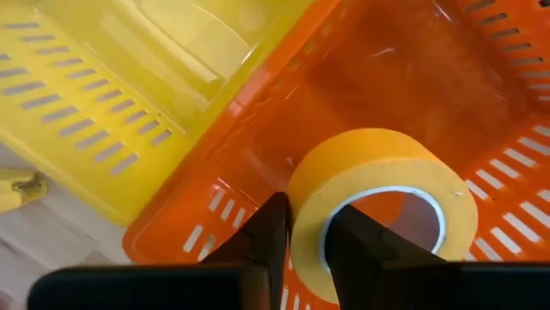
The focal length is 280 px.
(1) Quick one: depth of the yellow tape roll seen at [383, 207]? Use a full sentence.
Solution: From the lens, the yellow tape roll seen at [383, 207] is about 141 mm away.
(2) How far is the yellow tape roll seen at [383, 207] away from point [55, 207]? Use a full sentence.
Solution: From the yellow tape roll seen at [383, 207] to point [55, 207] it is 188 mm.
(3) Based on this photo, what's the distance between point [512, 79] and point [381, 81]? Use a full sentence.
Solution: The actual distance between point [512, 79] and point [381, 81] is close to 52 mm.
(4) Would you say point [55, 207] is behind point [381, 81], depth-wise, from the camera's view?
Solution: Yes.
